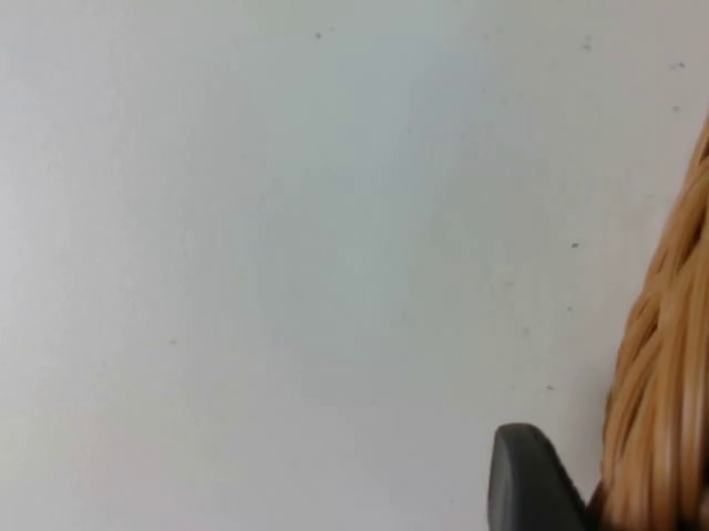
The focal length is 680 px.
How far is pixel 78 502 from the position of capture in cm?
16.3

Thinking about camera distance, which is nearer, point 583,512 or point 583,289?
point 583,512

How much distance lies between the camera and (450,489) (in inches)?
6.25

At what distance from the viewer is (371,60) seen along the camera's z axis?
0.148m

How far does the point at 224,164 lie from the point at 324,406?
0.060 m

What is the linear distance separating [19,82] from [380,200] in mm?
83

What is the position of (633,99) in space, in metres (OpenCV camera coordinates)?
(0.058, -0.038, 0.146)

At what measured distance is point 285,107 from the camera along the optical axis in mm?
149

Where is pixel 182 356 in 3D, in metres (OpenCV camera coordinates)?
(-0.041, 0.018, 0.158)

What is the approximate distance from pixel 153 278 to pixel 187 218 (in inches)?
0.63

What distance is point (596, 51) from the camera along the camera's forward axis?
0.145 m

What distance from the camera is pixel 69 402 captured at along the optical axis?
0.160 m

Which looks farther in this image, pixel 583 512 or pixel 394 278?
pixel 394 278

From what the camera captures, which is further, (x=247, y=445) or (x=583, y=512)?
(x=247, y=445)

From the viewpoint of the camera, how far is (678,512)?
94 millimetres

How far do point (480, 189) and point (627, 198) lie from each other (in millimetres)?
32

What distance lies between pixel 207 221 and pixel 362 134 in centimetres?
4.0

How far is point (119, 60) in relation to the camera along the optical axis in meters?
0.150

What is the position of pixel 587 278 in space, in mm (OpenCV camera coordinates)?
(51, 0, 151)

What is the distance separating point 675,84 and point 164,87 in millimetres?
110

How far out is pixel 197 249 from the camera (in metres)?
0.155
